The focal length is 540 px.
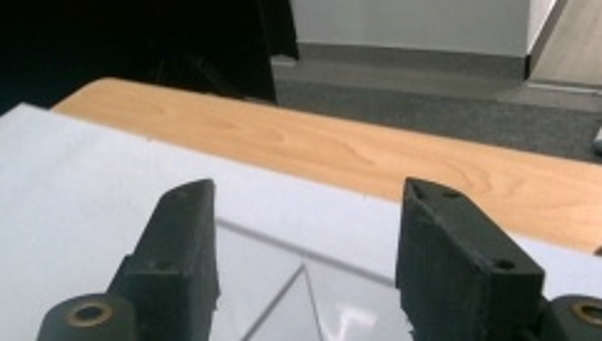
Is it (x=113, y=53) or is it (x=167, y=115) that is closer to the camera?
(x=167, y=115)

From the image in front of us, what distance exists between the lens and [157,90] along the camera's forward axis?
1.753ft

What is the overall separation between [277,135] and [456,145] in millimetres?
137

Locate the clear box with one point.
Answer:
(381, 332)

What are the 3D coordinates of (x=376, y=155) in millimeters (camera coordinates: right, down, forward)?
(54, -10, 395)

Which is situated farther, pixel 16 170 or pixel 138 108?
pixel 138 108

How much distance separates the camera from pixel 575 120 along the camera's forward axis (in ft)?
4.531

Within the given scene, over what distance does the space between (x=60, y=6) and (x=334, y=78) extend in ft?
2.835

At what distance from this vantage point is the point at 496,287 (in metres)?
0.074

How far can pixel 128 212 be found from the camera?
1.177 ft

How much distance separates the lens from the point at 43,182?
15.88 inches

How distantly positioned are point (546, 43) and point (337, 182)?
1525 millimetres

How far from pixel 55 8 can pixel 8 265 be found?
91.0 cm

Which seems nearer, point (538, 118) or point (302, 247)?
point (302, 247)

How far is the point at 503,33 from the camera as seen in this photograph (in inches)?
59.42

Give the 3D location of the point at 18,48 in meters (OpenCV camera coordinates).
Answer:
(-0.558, -0.241, 1.033)

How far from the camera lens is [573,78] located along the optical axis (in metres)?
1.518

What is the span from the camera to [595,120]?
1369mm
